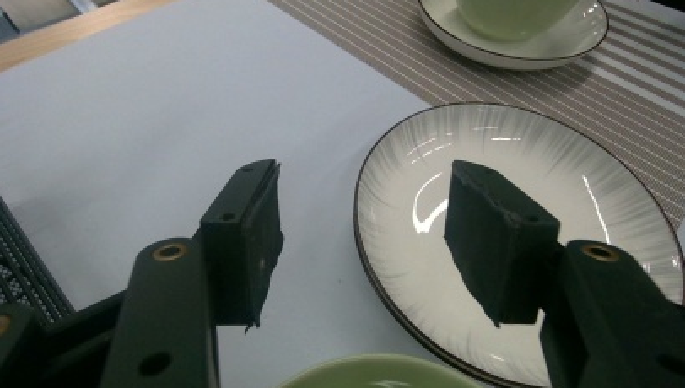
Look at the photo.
Prompt: How do the spot at pixel column 566, row 365 and the spot at pixel column 412, row 129 compare, which is closer to the camera? Use a full sentence.
Response: In the depth comparison of the spot at pixel column 566, row 365 and the spot at pixel column 412, row 129, the closer one is the spot at pixel column 566, row 365.

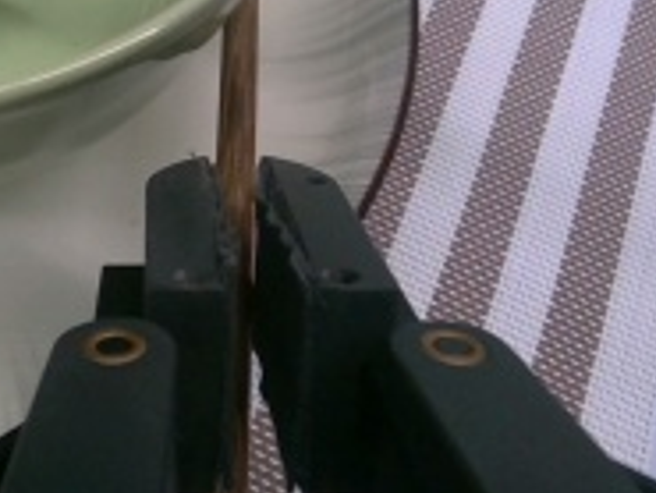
Prompt: How do the spot at pixel column 65, row 434 and the brown chopstick @ column 235, row 83 compare, which is closer to the camera? Use a full sentence.
Response: In the depth comparison of the spot at pixel column 65, row 434 and the brown chopstick @ column 235, row 83, the closer one is the spot at pixel column 65, row 434.

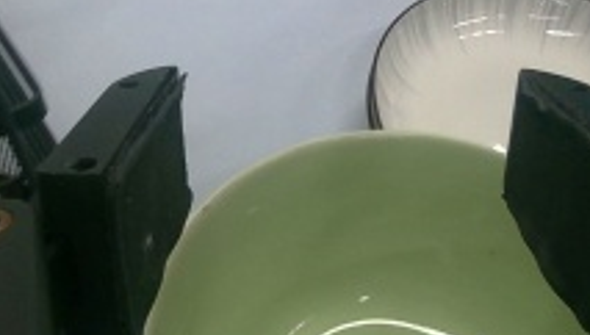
Prompt: How do the green bowl @ column 416, row 330 and the spot at pixel column 563, row 236 compare, which is closer to the camera? Use a full sentence.
Response: In the depth comparison of the green bowl @ column 416, row 330 and the spot at pixel column 563, row 236, the closer one is the spot at pixel column 563, row 236.

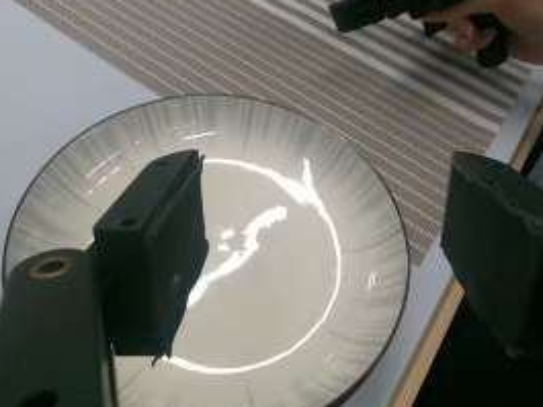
Prompt: How do the spot at pixel column 25, row 393 and the round grey ribbed ceramic plate @ column 273, row 172 compare, which is closer to the camera? Use a full sentence.
Response: In the depth comparison of the spot at pixel column 25, row 393 and the round grey ribbed ceramic plate @ column 273, row 172, the closer one is the spot at pixel column 25, row 393.

